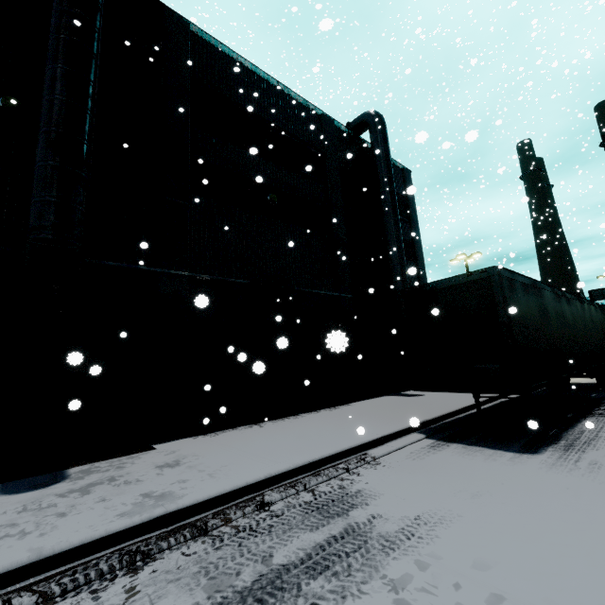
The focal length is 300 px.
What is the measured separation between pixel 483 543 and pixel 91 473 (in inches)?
271

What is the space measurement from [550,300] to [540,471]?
6061 millimetres

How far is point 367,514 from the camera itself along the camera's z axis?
4.22 metres

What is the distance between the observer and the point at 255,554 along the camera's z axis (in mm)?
3502

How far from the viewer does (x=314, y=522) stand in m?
4.13

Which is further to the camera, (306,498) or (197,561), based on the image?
(306,498)

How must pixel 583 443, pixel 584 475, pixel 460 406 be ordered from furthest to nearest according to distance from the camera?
pixel 460 406 > pixel 583 443 > pixel 584 475

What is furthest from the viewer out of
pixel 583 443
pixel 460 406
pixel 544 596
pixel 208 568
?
pixel 460 406

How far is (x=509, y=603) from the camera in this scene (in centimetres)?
261

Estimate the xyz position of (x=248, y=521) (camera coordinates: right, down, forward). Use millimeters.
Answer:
(-766, 3086, 4266)

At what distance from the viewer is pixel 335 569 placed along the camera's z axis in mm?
3172

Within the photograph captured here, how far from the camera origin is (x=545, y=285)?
372 inches

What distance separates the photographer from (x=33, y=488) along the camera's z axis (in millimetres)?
5461

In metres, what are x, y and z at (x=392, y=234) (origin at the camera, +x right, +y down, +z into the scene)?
(4.64, -3.47, 15.55)

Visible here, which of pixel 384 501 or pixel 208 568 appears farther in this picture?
pixel 384 501

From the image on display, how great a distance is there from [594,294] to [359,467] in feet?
216

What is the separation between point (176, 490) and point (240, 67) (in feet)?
51.3

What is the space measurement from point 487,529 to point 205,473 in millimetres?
4493

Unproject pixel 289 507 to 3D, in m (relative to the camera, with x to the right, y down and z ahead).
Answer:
(-0.19, 3.12, 4.61)

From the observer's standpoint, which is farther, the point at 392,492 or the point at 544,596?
the point at 392,492

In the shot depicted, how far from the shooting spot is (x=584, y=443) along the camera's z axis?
21.7ft

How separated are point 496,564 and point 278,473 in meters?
3.33

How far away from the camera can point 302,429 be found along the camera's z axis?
870cm
